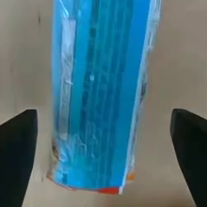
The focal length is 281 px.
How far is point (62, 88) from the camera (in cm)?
9.8
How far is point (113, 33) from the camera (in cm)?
8.8
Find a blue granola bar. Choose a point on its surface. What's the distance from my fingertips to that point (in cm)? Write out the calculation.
Where the fingertips would meet: pixel (102, 126), depth ~ 11.0 cm
Blue granola bar: pixel (102, 49), depth ~ 9.0 cm
Forward = object depth - fingertip depth = 9.0 - 11.0 = -2.0 cm
Right of the fingertips ~ -0.2 cm
Down from the fingertips ~ -2.8 cm
Distance = sqrt(forward**2 + right**2 + down**2) = sqrt((-2.0)**2 + (-0.2)**2 + (-2.8)**2) = 3.4 cm
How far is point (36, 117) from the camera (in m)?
0.110
